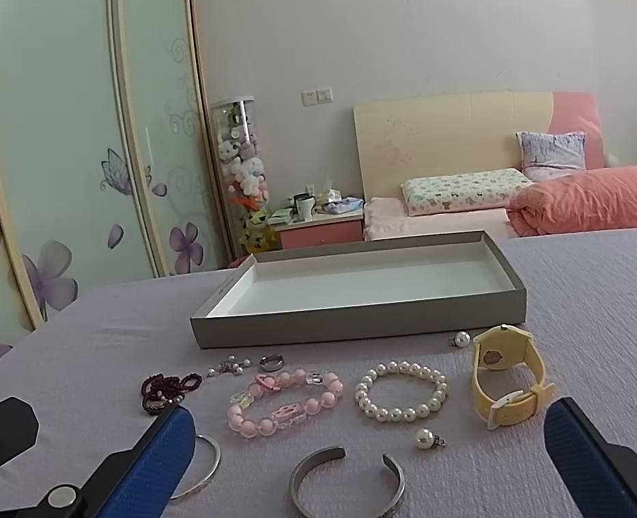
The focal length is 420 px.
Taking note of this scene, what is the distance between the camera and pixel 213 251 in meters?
2.393

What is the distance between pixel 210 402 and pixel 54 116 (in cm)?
134.2

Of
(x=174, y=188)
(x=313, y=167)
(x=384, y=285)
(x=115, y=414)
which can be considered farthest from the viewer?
(x=313, y=167)

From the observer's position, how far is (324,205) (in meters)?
2.309

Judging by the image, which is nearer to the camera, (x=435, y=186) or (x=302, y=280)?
(x=302, y=280)

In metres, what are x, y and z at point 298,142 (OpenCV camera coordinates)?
(-0.125, -0.681, 2.409)

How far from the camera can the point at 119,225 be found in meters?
1.551

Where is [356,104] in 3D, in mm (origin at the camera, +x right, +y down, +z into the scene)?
(198, -888, 2300)

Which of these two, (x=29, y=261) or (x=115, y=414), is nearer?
(x=115, y=414)

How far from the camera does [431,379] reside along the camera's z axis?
0.297m

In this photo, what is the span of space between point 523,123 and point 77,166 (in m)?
2.225

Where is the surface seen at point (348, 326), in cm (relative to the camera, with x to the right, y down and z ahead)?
(2.7, 6.0, 37.6)

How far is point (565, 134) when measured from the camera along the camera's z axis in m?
2.069

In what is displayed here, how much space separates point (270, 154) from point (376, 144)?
63.1 cm

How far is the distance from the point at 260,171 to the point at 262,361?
2067 millimetres

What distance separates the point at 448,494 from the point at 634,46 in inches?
118.12

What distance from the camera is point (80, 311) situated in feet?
1.987

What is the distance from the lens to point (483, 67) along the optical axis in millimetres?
2132

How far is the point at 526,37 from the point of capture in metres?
2.030

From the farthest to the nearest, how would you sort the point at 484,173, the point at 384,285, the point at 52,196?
the point at 484,173, the point at 52,196, the point at 384,285

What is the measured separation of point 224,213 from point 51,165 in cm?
138.3

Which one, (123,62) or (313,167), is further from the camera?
(313,167)

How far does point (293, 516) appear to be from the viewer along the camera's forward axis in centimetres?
20.3
